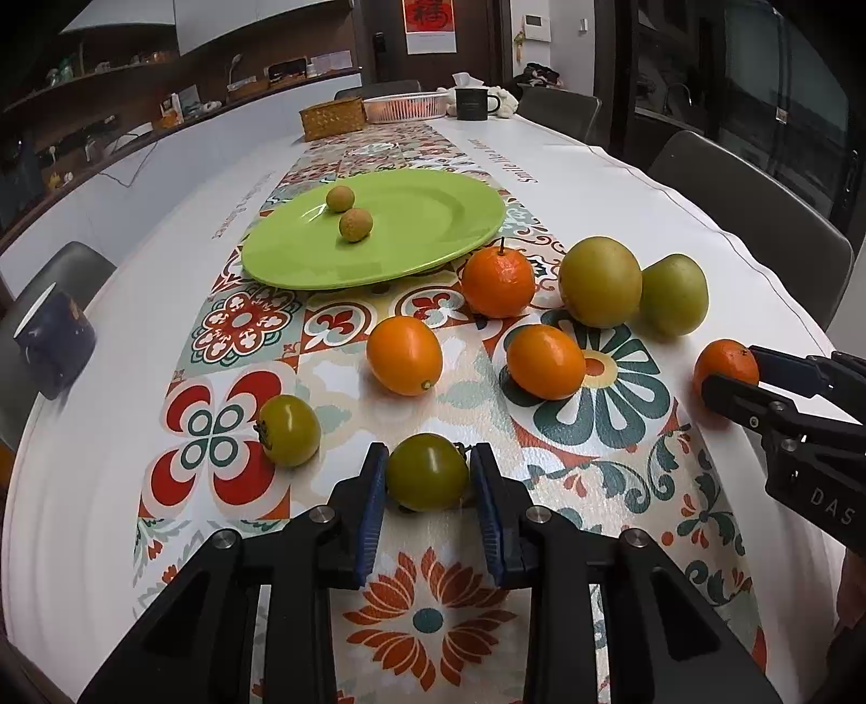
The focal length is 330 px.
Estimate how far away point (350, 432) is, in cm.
14.3
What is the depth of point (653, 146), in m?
1.361
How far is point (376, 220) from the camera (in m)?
0.266
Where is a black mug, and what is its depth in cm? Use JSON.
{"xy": [471, 103], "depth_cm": 66.1}
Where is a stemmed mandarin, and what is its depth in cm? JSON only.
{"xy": [498, 282], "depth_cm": 16.2}
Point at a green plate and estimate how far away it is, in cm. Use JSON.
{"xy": [433, 217], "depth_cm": 26.1}
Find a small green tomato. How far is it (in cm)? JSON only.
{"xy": [426, 470], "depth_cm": 10.3}
